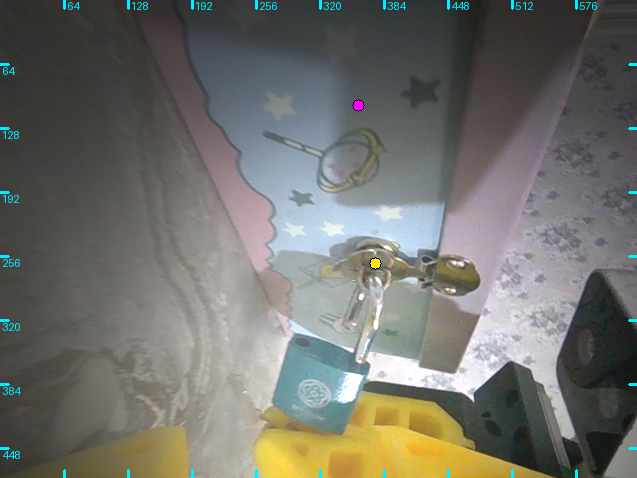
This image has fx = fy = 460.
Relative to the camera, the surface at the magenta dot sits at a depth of 9.2cm.
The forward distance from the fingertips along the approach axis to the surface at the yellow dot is 5.5cm.
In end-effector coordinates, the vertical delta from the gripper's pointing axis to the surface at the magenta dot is 6.3cm up.
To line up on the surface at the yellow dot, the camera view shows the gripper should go up.
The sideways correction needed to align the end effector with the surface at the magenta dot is 1.7cm to the right.
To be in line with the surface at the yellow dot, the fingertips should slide 3.1cm to the right.
